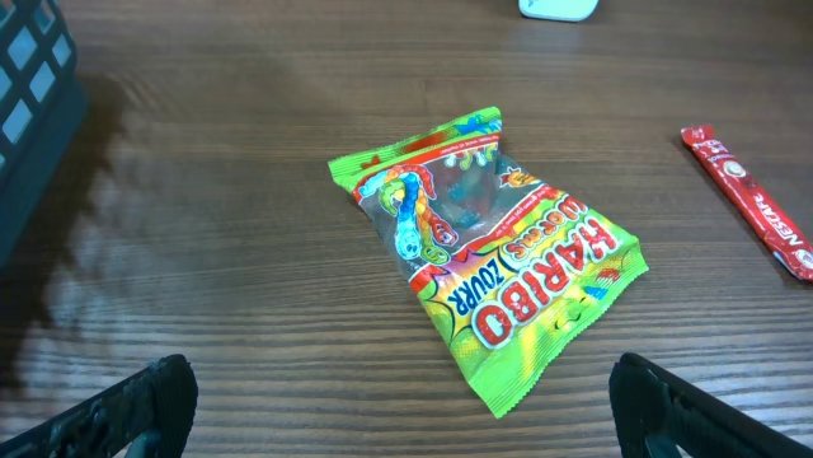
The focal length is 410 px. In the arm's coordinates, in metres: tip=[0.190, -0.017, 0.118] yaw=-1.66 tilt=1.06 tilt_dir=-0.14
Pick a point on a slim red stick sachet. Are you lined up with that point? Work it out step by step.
Slim red stick sachet: at (778, 230)
Spot straight below the gripper: (378, 448)
Gap right in the image ≈ 0.291 m
Gap up in the image ≈ 0.147 m
Image right, in the arm's axes = (cos(yaw), sin(yaw)) = (cos(-1.66), sin(-1.66)) = (-0.089, -0.996)
Image up, in the arm's axes = (-sin(yaw), cos(yaw)) = (0.996, -0.089)
Move = gap right · image right + gap up · image up = 0.291 · (-0.089, -0.996) + 0.147 · (0.996, -0.089) = (0.121, -0.303) m
New position = tip + move = (0.190, -0.017) + (0.121, -0.303) = (0.311, -0.320) m
Distance to move = √(0.121² + (-0.303)²) = 0.326 m
Lined up (within 0.02 m)? 0.326 ≥ 0.02, so no
